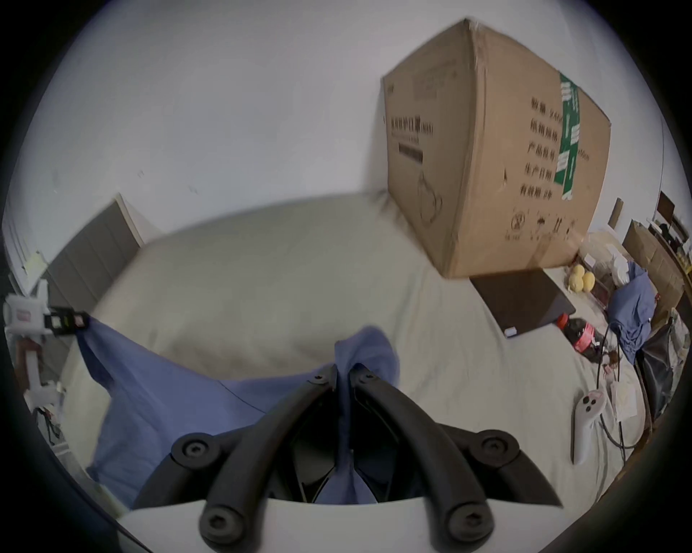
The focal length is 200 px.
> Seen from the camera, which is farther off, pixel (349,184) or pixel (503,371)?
pixel (349,184)
